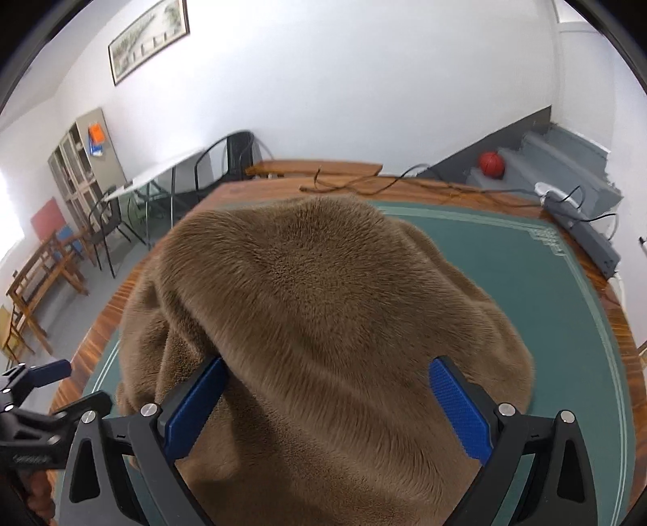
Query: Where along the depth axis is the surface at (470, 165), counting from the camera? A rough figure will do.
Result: That's 1.6 meters.
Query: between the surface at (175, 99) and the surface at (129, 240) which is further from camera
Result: Farther: the surface at (129, 240)
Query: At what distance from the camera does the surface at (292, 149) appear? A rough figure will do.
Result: That's 1.8 meters.
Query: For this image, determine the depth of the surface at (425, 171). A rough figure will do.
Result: The depth is 1.8 meters.
